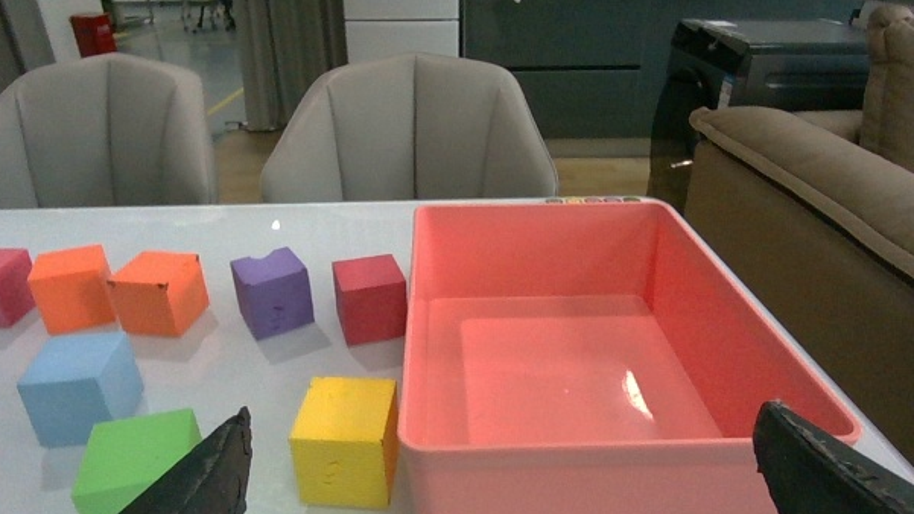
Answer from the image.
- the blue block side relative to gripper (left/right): left
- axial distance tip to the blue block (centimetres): 26
